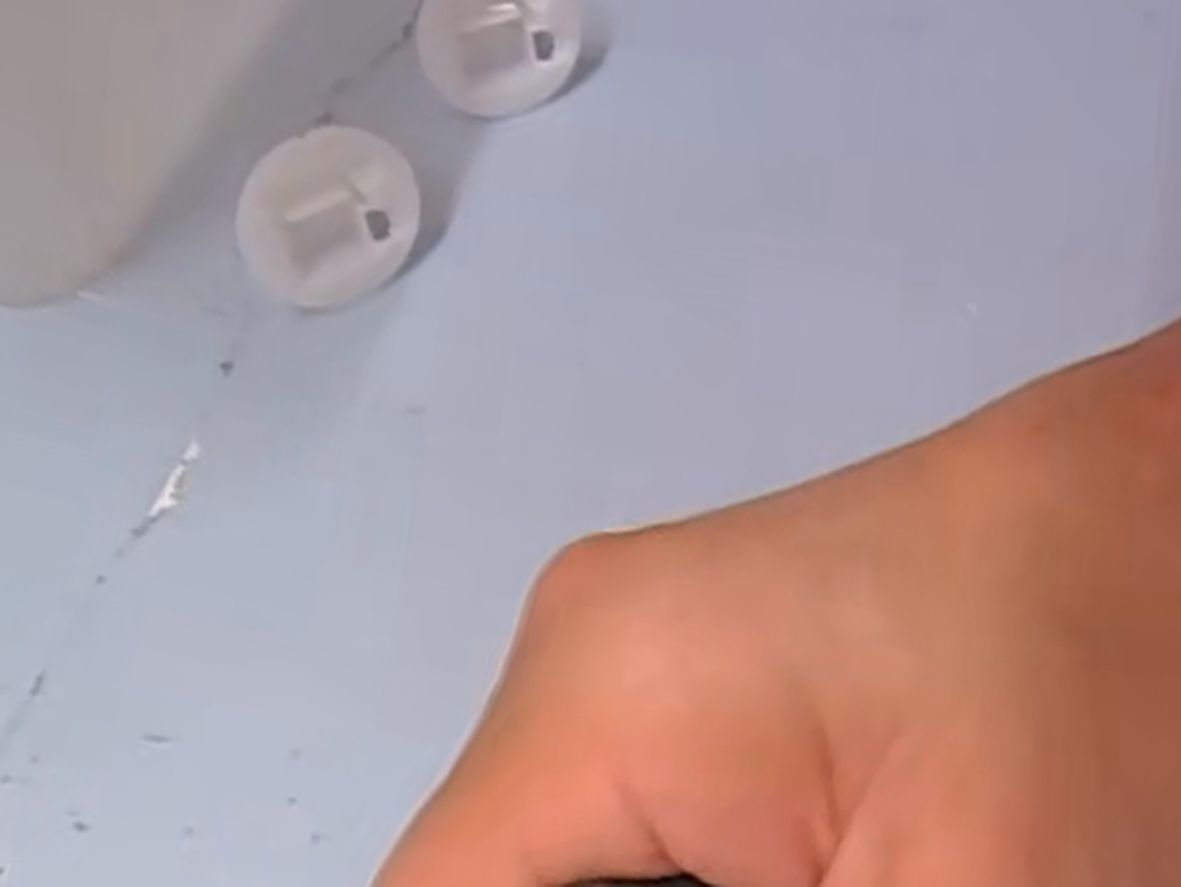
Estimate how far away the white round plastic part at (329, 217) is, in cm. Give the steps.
Endpoints: (329, 123), (329, 310)
Actual size ~ 3.3 cm
Size in pixels = 310 - 123 = 187 px
Focal length ~ 1510 px
Distance = focal length * actual size / size in pixels = 1510 * 3.3 / 187 = 26.6 cm
